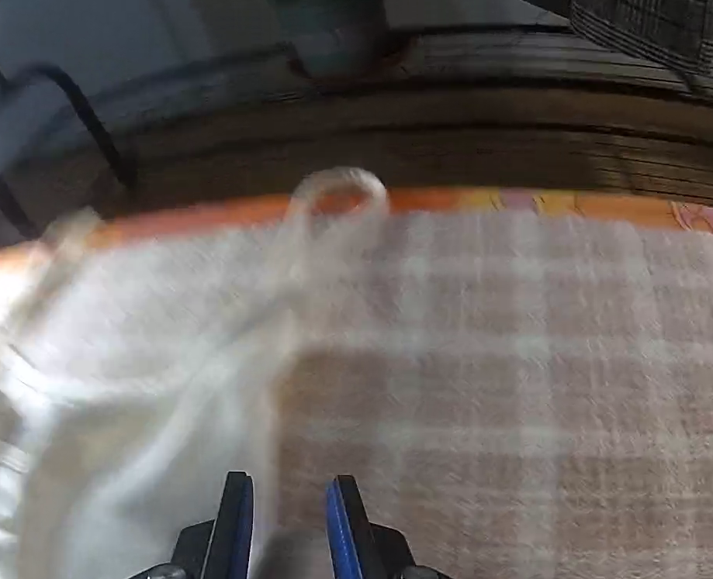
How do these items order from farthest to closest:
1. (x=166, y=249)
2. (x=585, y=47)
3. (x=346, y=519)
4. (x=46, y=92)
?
(x=46, y=92), (x=585, y=47), (x=166, y=249), (x=346, y=519)

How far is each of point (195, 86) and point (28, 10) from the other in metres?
0.50

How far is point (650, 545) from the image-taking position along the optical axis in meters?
0.10

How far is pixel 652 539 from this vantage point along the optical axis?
105 millimetres

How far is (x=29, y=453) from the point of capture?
0.15m

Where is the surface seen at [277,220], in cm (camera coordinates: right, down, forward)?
(-3.9, -3.5, 23.5)

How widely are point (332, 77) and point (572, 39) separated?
1.216 feet

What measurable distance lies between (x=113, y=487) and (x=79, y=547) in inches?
1.00

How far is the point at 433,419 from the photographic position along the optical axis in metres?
0.15

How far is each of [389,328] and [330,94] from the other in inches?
18.27

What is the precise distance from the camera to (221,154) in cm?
93.8

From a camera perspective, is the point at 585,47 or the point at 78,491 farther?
the point at 585,47

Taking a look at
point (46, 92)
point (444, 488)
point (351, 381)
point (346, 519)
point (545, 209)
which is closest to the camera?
point (346, 519)

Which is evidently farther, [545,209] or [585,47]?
[585,47]

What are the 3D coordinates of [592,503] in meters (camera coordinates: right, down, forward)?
(0.072, 0.058, 0.118)

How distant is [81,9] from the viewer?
0.92m

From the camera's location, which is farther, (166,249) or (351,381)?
(166,249)

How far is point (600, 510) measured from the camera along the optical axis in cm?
11.6

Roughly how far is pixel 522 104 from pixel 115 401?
88.5 cm

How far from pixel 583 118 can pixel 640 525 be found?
90.2 cm

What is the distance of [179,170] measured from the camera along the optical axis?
934mm

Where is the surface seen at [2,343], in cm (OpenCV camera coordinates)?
(-20.0, 2.5, 21.7)

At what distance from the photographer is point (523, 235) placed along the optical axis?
0.20 meters
